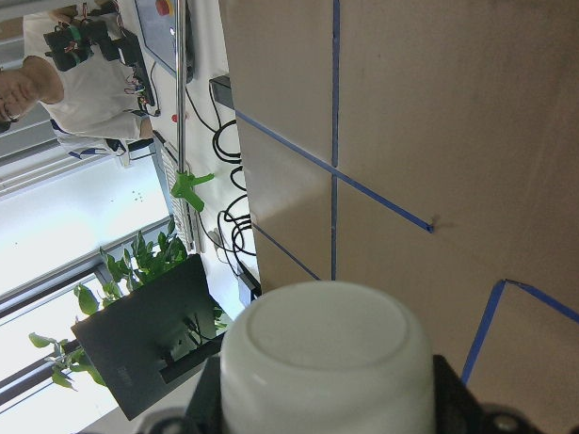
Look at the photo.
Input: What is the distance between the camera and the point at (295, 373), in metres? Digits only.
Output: 0.107
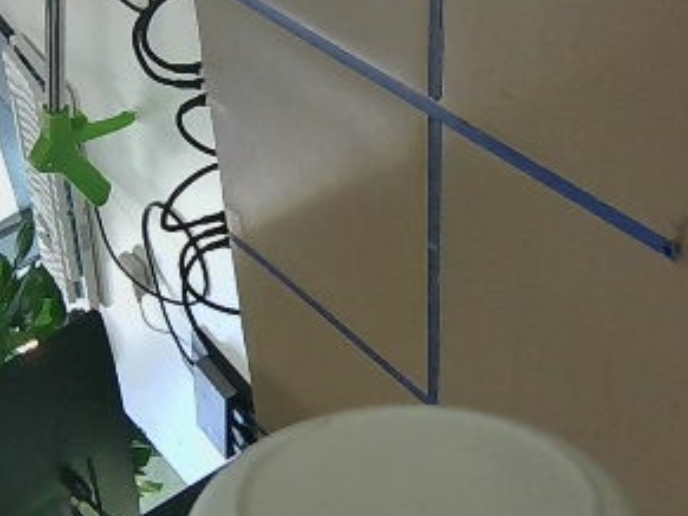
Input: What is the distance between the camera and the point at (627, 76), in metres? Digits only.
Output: 0.463
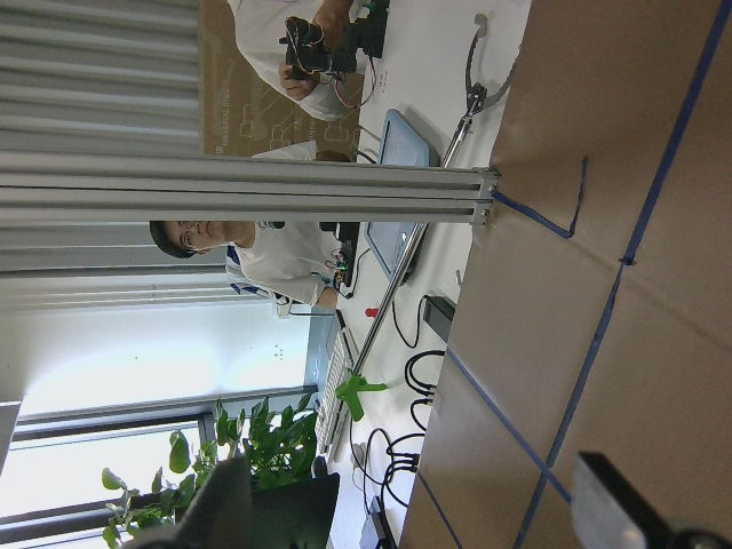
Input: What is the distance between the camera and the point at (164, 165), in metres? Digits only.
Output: 0.500
